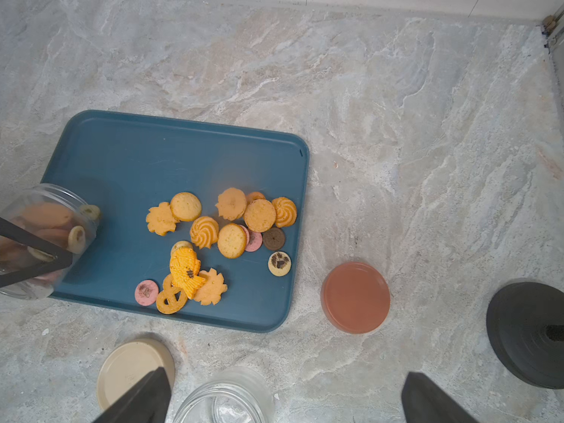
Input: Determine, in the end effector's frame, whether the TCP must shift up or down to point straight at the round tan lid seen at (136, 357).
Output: down
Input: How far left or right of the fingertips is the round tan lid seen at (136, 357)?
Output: left by 17.7 cm
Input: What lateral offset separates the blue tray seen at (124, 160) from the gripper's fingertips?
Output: left by 24.8 cm
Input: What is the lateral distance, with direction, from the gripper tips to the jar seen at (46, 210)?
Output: left by 27.7 cm
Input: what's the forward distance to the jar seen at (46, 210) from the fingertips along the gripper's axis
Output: 21.0 cm
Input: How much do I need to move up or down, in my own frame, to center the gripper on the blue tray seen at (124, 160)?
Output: up by 1.6 cm
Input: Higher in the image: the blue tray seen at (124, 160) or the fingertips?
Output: the blue tray seen at (124, 160)
